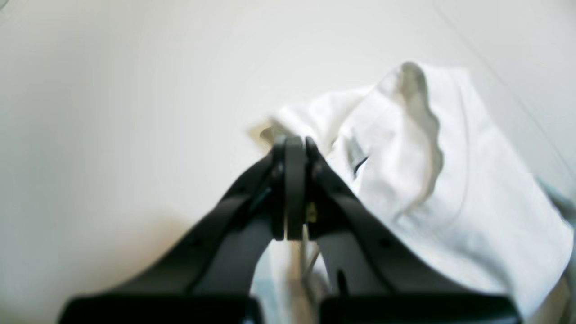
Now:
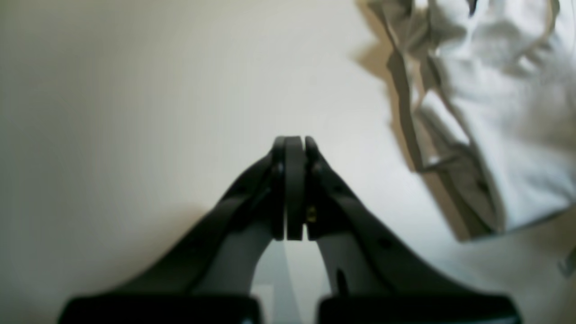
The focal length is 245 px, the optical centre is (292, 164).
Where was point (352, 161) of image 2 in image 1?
out of view
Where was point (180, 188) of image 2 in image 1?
out of view
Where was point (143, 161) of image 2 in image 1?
out of view
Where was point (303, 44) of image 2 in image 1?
[178, 192]
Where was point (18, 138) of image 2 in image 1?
out of view
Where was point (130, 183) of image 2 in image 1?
out of view
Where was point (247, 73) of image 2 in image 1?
[108, 240]
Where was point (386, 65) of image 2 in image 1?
hidden
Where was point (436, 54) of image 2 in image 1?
hidden
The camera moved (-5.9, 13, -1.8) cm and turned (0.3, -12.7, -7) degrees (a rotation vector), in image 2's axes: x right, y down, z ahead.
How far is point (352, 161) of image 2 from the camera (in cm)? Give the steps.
Same point in image 1: out of view, so can't triangulate
Depth ≈ 19.9 cm
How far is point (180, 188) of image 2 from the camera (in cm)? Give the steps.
Same point in image 1: out of view, so can't triangulate
Depth ≈ 20.3 cm
